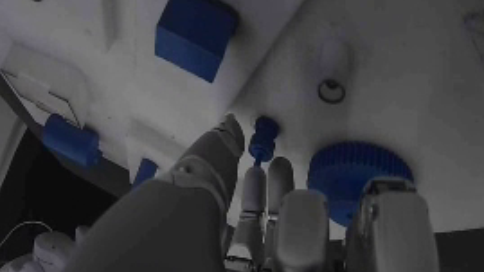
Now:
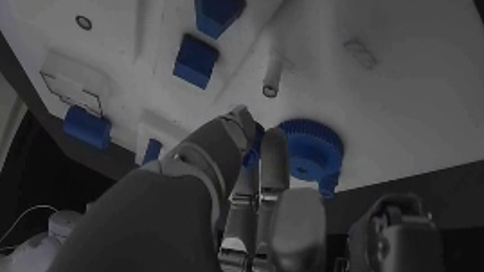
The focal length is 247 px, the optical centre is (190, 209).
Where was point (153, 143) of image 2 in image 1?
[147, 163]
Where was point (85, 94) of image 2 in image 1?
[54, 98]
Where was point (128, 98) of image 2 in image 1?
[112, 104]
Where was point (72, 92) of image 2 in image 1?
[41, 96]
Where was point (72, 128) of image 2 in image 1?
[49, 140]
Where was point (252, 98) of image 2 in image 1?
[288, 105]
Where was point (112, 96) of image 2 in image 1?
[93, 101]
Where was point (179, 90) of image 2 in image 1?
[173, 89]
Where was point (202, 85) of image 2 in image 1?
[208, 76]
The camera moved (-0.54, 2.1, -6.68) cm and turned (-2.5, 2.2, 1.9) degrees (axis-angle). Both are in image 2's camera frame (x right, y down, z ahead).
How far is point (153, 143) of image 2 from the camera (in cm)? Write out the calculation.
Same point in image 1: (147, 163)
Lens distortion: too large to triangulate
Depth: about 27.8 cm
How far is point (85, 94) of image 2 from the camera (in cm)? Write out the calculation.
Same point in image 1: (54, 98)
Lens distortion: too large to triangulate
Depth: about 21.4 cm
